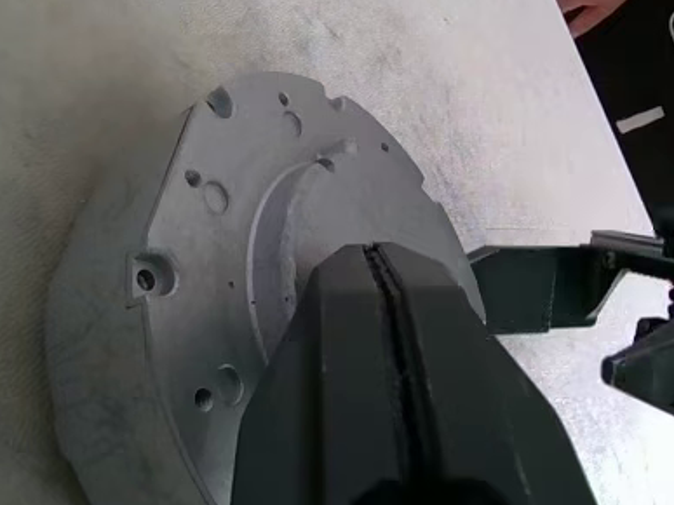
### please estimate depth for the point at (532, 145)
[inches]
Roughly 14.3 in.

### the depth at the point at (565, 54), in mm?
Roughly 530 mm.

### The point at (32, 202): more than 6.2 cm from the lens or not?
Yes.

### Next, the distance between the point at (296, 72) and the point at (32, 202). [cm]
Roughly 10.6 cm.

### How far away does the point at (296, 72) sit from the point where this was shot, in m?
Roughly 0.201 m.

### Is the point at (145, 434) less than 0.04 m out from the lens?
No.

